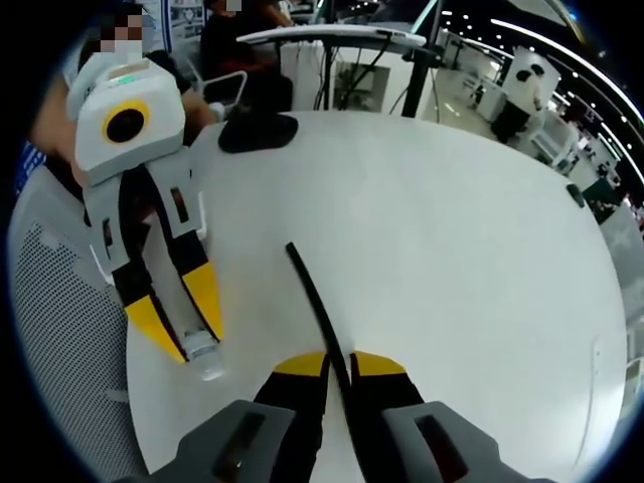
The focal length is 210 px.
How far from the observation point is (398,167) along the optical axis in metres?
0.215

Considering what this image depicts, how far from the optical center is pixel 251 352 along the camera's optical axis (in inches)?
4.65

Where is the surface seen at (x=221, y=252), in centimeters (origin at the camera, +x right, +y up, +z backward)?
(-8.6, -0.1, -15.1)

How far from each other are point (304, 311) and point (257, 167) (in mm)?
155

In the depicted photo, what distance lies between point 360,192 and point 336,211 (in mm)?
34

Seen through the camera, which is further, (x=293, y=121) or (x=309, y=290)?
(x=293, y=121)

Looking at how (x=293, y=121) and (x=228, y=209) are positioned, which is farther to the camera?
(x=293, y=121)

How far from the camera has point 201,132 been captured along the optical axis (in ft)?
0.796

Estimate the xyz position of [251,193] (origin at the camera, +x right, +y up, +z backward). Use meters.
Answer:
(-0.074, 0.053, -0.182)

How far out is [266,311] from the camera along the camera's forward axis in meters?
0.133

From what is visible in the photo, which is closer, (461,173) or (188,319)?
(188,319)

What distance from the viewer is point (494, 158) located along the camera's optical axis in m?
0.272

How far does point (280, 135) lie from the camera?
0.210 metres

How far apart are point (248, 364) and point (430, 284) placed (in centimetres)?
14.1

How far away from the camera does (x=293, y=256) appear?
0.153m

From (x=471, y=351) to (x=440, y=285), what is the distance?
61 millimetres

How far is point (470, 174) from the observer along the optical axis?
229mm
